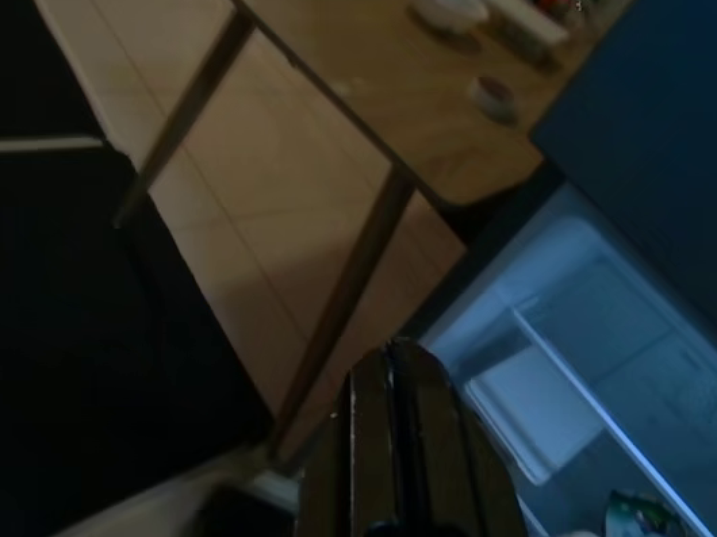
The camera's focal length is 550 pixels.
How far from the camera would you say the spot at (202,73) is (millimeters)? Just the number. 922
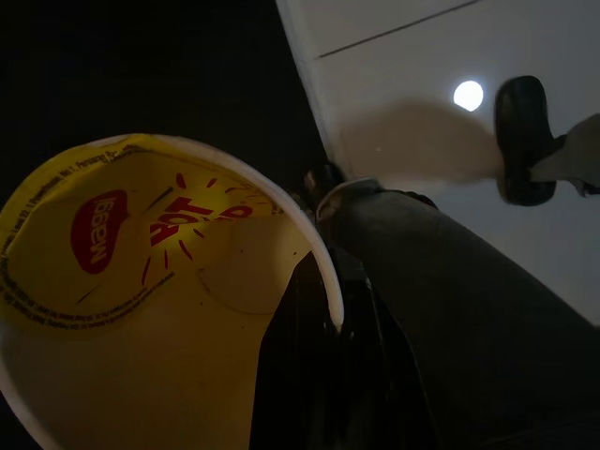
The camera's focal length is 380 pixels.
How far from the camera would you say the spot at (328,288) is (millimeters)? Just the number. 75
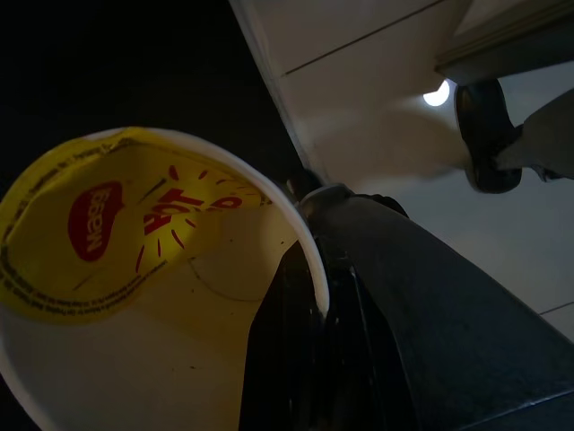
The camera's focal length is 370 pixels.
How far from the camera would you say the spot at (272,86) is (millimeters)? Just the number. 565
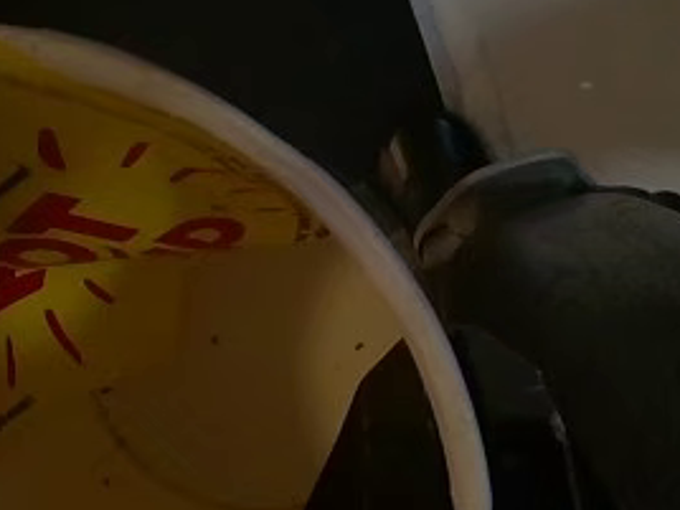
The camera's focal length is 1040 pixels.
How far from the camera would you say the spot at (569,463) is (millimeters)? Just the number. 75
